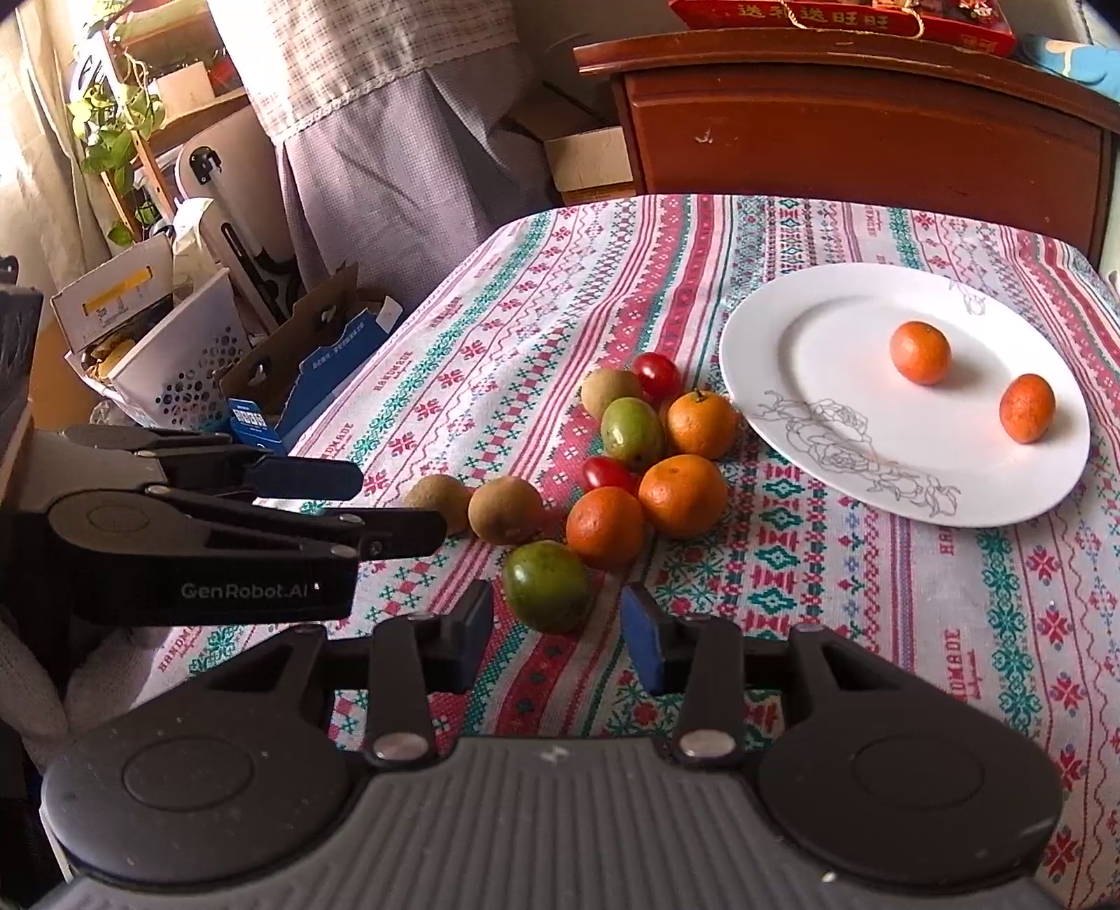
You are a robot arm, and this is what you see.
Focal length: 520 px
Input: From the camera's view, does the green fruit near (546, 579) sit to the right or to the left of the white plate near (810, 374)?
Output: left
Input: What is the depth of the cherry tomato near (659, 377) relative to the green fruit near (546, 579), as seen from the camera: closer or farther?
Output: farther
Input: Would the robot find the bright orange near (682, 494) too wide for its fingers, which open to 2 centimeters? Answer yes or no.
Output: yes
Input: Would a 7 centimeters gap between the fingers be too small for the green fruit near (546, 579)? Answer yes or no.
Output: no
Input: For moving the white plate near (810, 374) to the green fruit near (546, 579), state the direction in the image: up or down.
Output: down
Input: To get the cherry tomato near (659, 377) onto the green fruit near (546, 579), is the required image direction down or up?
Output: down
